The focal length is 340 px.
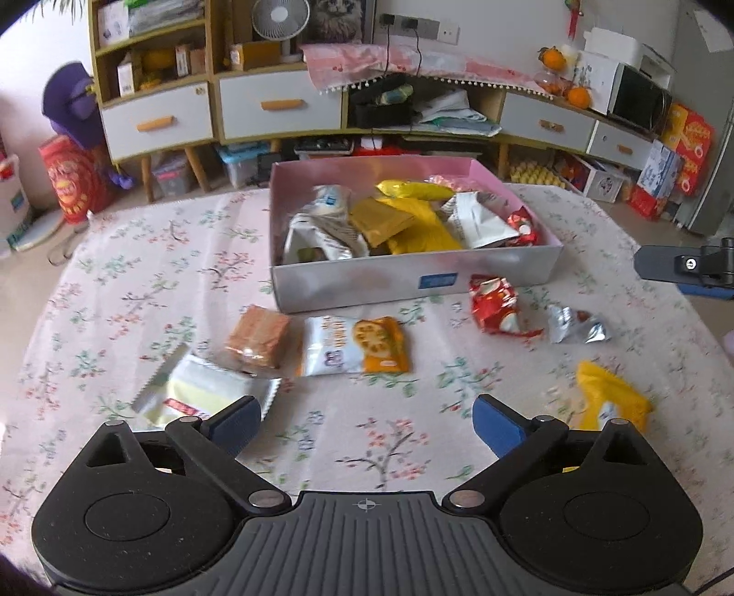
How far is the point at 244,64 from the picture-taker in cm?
70.8

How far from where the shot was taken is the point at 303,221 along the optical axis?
0.252 metres

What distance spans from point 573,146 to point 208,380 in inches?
57.87

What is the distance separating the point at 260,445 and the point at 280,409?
0.027m

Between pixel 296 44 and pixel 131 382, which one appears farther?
pixel 296 44

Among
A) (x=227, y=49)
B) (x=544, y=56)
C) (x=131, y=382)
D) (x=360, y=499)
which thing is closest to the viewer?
(x=360, y=499)

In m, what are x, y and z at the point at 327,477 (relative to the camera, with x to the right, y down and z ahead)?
(-0.023, 0.090, 0.176)

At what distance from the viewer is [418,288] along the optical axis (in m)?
0.263

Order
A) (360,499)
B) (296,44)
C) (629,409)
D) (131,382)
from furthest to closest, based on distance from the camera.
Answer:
1. (296,44)
2. (131,382)
3. (629,409)
4. (360,499)

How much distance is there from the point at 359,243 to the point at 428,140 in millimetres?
918

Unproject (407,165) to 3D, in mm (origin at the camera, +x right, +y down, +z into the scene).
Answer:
(46, -181, 380)

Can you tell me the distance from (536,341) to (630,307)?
160mm

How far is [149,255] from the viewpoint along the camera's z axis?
0.298 metres

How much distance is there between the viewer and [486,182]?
1.211 feet

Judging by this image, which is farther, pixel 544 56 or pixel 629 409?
pixel 544 56

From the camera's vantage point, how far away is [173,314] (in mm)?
249

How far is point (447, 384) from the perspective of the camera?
0.221 m

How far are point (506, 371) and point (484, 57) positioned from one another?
136.8cm

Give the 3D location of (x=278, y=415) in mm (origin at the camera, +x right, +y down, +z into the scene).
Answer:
(-56, 61, 200)

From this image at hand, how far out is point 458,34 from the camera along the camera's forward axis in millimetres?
933

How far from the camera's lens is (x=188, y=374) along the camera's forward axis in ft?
0.642

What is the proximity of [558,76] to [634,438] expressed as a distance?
157.0 centimetres

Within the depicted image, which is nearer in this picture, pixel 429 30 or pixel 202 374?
pixel 202 374
